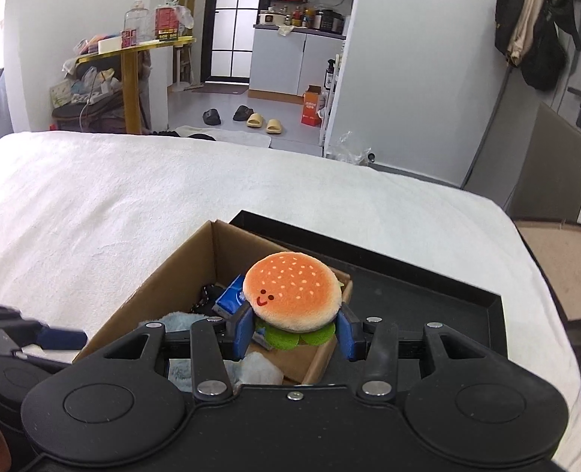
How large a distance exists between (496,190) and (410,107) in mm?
613

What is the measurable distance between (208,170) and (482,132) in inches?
58.54

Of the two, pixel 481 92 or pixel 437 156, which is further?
pixel 437 156

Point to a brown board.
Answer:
[551, 247]

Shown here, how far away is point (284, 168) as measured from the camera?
21.82 inches

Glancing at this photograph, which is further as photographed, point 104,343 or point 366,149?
point 366,149

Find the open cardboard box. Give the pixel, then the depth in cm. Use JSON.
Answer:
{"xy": [186, 270], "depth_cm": 24.0}

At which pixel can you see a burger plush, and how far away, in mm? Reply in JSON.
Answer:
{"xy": [293, 294], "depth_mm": 120}

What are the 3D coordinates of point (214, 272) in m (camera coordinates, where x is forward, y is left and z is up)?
(0.295, 0.082, -0.039)

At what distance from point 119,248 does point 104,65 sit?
53.18 inches

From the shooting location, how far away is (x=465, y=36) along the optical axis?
2.977ft

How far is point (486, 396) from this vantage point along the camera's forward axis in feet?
0.145

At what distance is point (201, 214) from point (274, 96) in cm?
225.5

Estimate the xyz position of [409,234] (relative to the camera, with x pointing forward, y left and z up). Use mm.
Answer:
(444, -201, 3)

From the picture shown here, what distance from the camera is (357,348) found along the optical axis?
0.090 metres

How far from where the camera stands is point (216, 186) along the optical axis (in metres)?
0.482

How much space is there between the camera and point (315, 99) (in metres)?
1.808

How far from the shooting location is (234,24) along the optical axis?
221.9 cm

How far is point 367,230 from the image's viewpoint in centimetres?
44.0

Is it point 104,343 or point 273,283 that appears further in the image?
point 104,343
